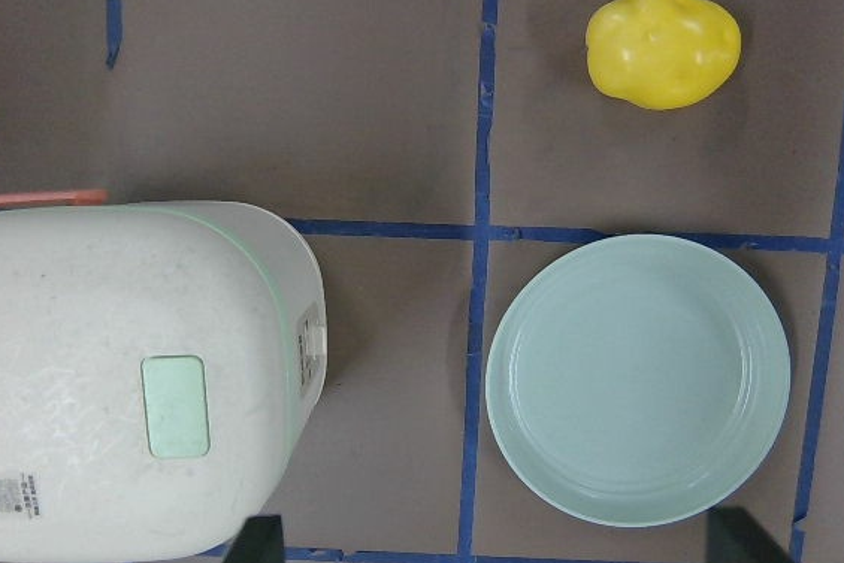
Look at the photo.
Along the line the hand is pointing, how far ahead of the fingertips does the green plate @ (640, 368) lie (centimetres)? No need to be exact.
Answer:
Approximately 31 centimetres
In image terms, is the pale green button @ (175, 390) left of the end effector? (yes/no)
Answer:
Yes
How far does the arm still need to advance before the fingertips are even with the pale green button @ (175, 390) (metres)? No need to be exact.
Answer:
Approximately 0.14 metres
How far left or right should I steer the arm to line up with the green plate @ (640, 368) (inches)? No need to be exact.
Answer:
5 inches to the right
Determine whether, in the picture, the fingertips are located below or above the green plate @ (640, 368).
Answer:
Below
